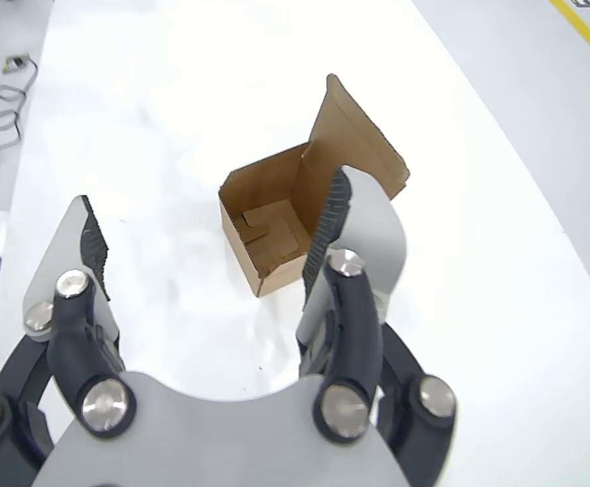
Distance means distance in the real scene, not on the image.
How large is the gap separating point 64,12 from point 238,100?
0.344 m

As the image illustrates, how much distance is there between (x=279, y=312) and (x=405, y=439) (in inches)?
9.82

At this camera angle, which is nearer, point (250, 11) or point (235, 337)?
point (235, 337)

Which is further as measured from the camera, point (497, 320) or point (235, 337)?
point (497, 320)

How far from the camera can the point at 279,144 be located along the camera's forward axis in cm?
37.9

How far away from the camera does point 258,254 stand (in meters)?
0.332

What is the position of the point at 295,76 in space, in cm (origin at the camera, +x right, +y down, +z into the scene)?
(0.1, -23.0, 41.6)

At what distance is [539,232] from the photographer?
1.276ft

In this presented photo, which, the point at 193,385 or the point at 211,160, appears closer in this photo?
the point at 193,385

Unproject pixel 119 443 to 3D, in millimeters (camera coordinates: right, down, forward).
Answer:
(-31, 36, 55)

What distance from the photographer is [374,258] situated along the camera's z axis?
3.62 inches

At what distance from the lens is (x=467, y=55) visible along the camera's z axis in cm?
137.1

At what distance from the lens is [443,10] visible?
1.442 meters

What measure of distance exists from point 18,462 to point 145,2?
0.595m

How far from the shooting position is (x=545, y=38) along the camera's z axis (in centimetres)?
147.4

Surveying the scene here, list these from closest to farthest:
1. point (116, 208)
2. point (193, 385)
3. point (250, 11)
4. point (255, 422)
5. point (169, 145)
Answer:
point (255, 422), point (193, 385), point (116, 208), point (169, 145), point (250, 11)

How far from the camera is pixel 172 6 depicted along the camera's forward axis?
0.426m

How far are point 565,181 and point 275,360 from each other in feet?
4.572

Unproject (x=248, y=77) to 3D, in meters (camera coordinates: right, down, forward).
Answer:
(-0.064, -0.225, 0.404)

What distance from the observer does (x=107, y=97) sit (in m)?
0.360

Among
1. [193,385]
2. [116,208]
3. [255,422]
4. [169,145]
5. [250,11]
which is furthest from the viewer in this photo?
[250,11]

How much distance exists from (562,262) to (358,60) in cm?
34.4

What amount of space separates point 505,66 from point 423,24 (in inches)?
47.90
